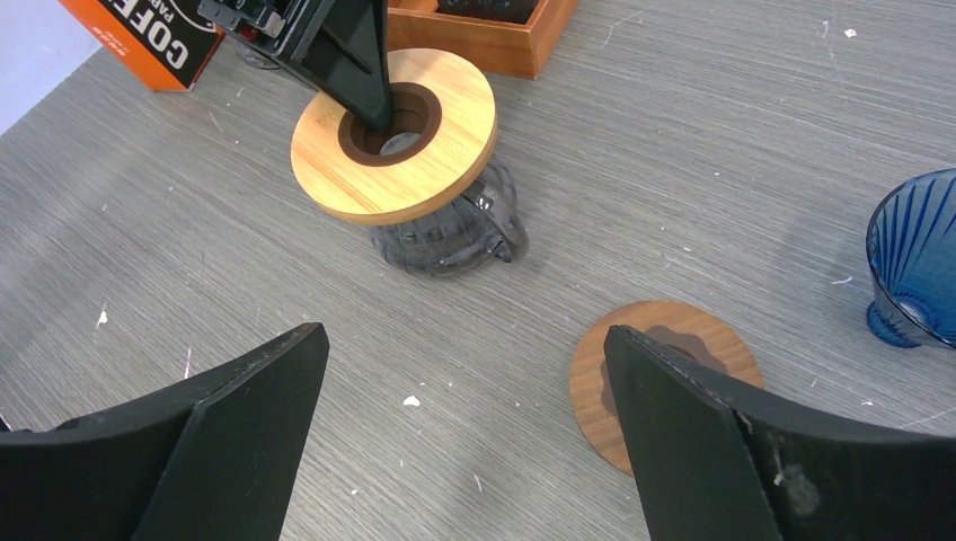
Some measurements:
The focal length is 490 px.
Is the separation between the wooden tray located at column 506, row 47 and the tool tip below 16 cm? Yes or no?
No.

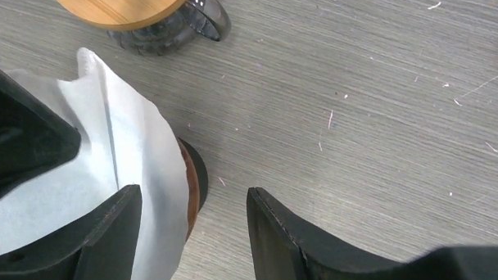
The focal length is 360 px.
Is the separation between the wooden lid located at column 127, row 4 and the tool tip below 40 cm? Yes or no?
Yes.

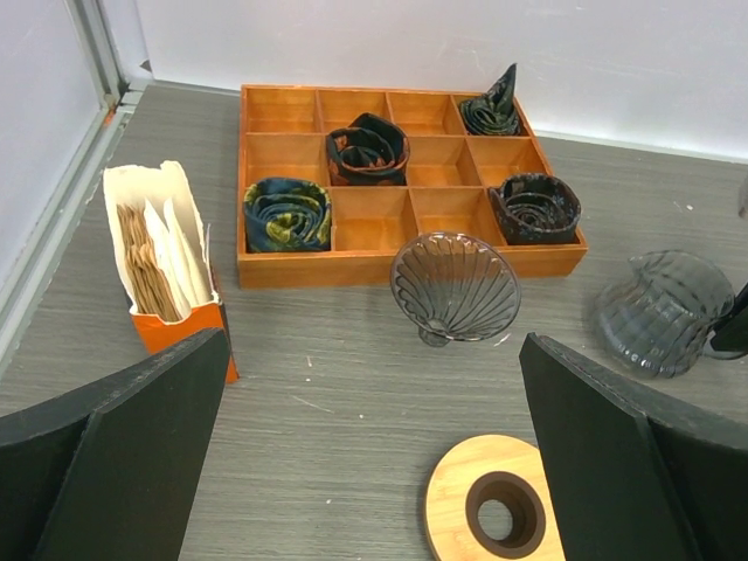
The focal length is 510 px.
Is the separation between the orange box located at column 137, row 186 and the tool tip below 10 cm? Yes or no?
No.

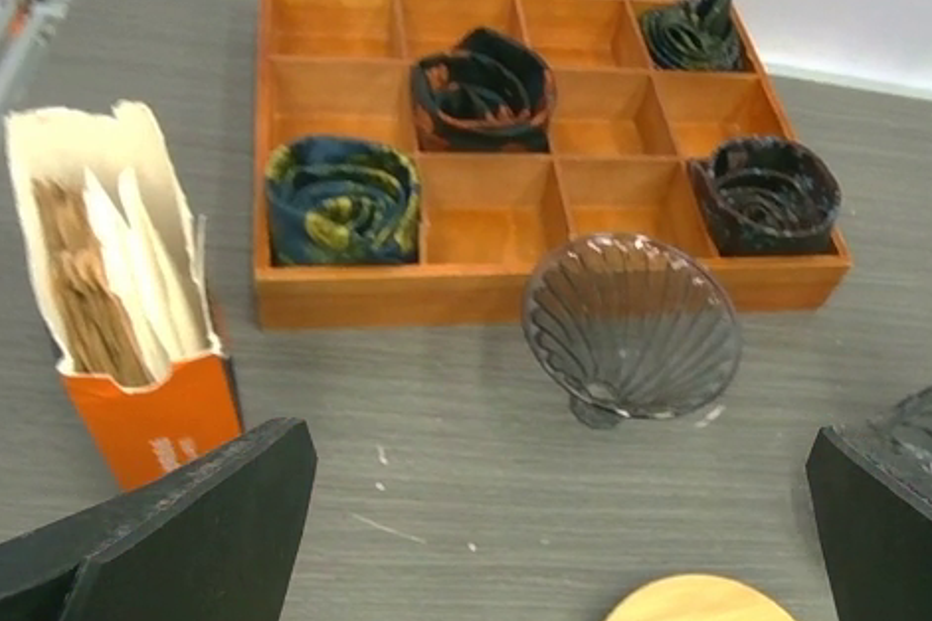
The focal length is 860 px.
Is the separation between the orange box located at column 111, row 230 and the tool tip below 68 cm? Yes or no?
Yes.

